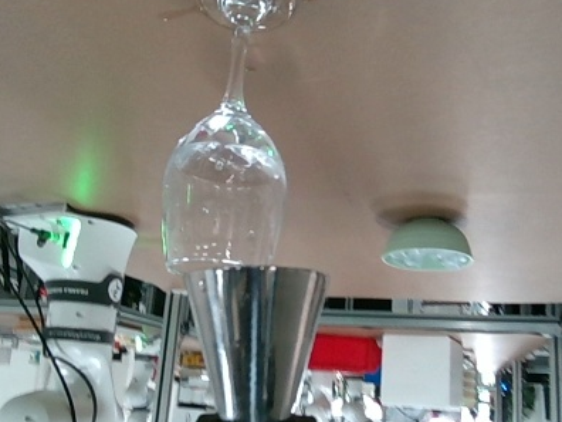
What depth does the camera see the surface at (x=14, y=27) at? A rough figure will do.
45 centimeters
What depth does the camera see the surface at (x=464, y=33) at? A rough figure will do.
41 centimeters
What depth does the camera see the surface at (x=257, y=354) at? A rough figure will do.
14 centimeters
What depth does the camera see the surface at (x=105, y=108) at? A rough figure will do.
57 centimeters
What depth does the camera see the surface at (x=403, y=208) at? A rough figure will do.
78 centimeters
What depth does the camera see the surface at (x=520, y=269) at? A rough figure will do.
106 centimeters
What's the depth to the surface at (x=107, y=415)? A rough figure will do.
87 centimeters
